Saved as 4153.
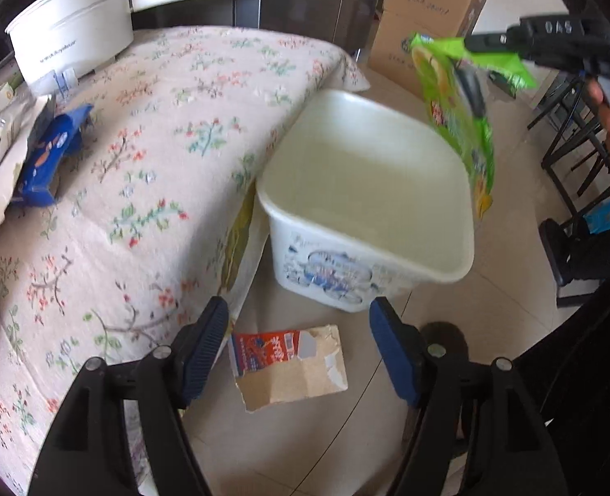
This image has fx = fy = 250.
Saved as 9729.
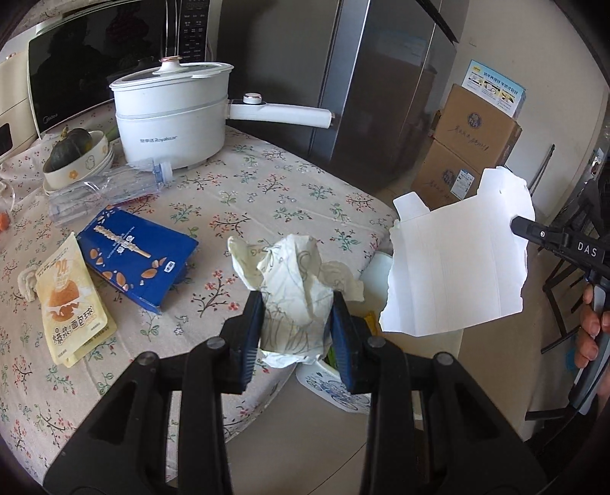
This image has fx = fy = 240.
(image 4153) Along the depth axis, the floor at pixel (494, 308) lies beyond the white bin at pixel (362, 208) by 6.4 cm.
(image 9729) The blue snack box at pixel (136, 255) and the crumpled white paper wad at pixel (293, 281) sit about 20.1 cm from each other.
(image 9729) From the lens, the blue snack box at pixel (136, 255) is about 21.6 cm away.
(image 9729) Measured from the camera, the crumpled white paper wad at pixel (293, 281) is 11.2 cm away.
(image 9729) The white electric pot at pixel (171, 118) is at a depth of 28.8 cm.
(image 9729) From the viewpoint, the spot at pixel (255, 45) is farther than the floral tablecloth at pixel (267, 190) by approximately 13.8 cm.
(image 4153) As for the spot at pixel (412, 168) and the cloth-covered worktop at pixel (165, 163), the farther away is the spot at pixel (412, 168).
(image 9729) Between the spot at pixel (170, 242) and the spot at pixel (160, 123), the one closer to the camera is the spot at pixel (170, 242).
